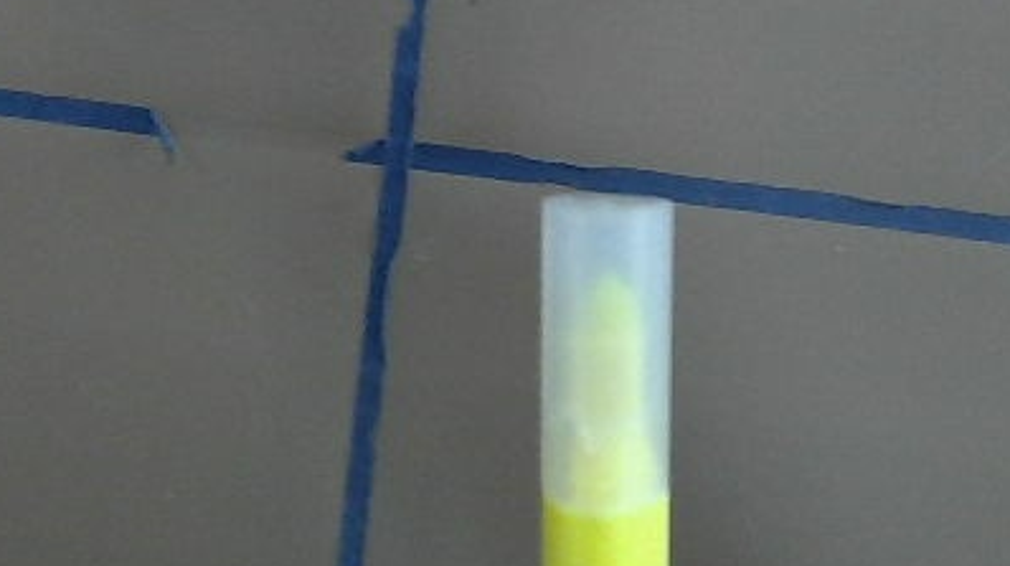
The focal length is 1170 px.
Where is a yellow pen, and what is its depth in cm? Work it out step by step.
Location: (605, 247)
Endpoints: (543, 478), (665, 478)
Apparent size = 665 - 543 = 122 px
Physical size ≈ 1.4 cm
Depth = focal length × physical size / apparent size = 1170 × 1.4 / 122 = 13.4 cm
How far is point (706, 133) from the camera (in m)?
0.41
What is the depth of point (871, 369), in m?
0.41
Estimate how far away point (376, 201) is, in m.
0.42
